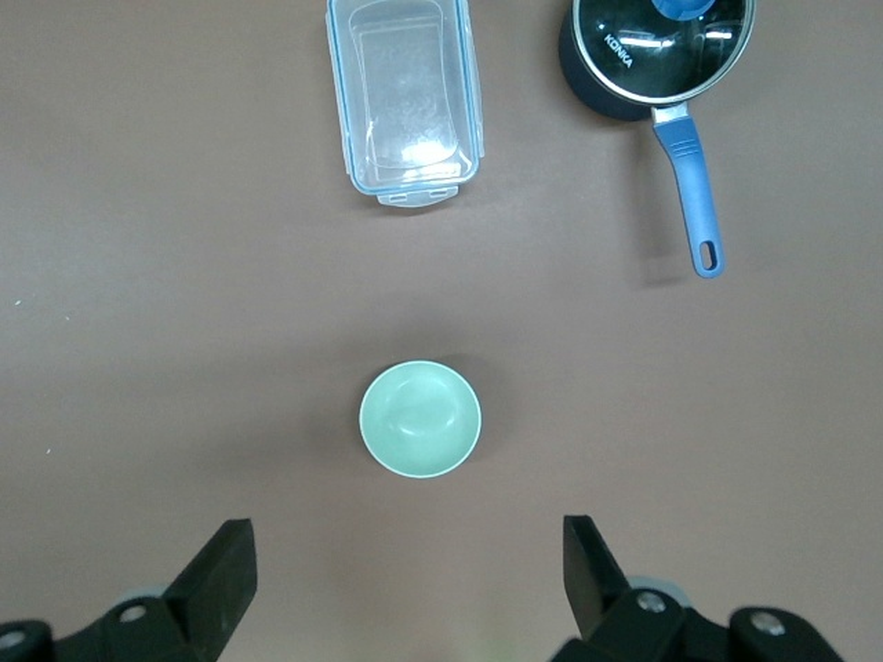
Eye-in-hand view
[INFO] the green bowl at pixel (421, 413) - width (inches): 5
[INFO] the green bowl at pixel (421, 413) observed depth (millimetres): 634
